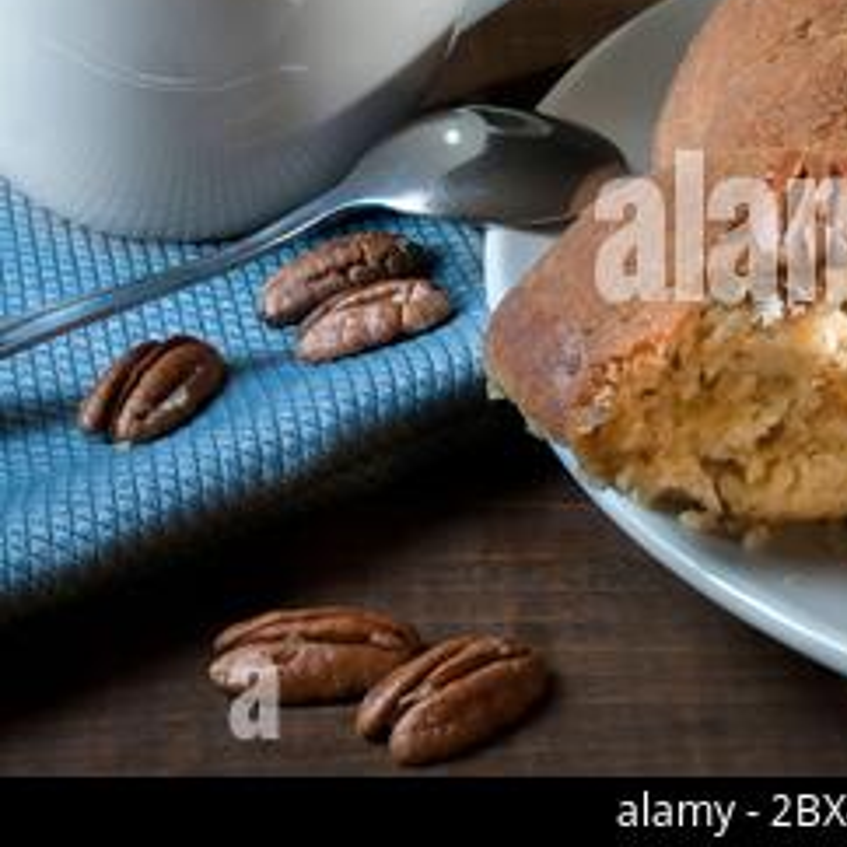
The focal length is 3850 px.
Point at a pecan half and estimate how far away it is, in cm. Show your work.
Location: (313, 652)
Edges: (215, 659), (418, 645)
Size in the image = √((418 - 215)² + (659 - 645)²) = 203 px
Real size ≈ 3.2 cm
Depth = focal length · real size / size in the image = 3850 · 3.2 / 203 = 60.7 cm
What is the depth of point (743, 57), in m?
0.68
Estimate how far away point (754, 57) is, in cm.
67.4
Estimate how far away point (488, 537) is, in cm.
64.1
